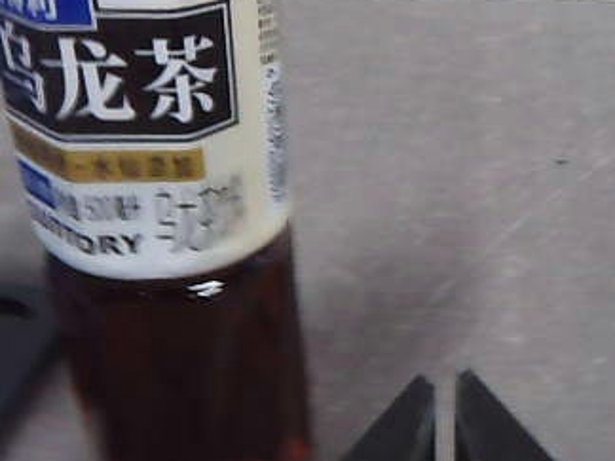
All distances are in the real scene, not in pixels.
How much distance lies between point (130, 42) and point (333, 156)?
278mm

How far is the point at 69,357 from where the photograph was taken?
0.252m

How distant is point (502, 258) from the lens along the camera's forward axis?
379 mm

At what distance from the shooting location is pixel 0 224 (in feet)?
1.359

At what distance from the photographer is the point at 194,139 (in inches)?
8.02

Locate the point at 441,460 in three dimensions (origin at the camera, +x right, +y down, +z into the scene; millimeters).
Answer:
(45, 77, 287)

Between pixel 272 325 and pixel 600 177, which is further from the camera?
pixel 600 177

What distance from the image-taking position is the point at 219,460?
0.262 meters

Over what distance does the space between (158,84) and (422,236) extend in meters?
0.223

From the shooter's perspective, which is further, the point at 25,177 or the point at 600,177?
the point at 600,177

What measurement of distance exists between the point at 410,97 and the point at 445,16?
0.488ft

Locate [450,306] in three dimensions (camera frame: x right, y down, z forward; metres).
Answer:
(0.059, 0.032, 0.353)

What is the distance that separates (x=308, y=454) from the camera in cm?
29.1

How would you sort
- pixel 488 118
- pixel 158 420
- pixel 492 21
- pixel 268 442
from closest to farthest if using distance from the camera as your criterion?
pixel 158 420, pixel 268 442, pixel 488 118, pixel 492 21

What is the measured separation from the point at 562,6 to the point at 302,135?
29.3cm

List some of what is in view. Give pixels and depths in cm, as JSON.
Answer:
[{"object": "dark oolong bottle", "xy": [162, 165], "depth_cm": 20.5}]

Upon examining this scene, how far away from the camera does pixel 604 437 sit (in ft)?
0.949

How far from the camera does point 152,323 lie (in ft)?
0.756
